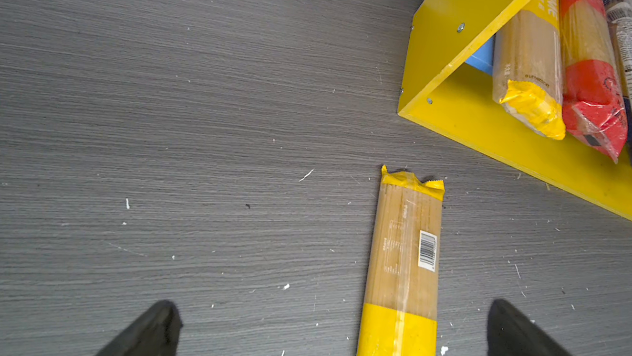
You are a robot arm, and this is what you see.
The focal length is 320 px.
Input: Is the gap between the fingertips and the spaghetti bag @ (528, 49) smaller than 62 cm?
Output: Yep
